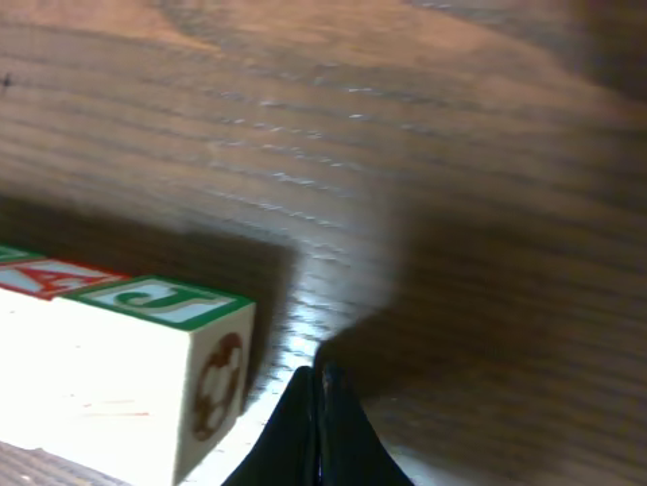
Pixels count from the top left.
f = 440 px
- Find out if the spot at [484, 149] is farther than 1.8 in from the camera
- yep
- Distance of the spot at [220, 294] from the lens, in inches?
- Roughly 3.9 in from the viewpoint.
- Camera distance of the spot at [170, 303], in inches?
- It's 3.4 in away.
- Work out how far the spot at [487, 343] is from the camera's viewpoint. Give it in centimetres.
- 8.9 cm from the camera.
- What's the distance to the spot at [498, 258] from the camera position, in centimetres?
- 8.8 cm or so.
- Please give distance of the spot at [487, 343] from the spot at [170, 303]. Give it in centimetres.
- Just about 6.4 cm.
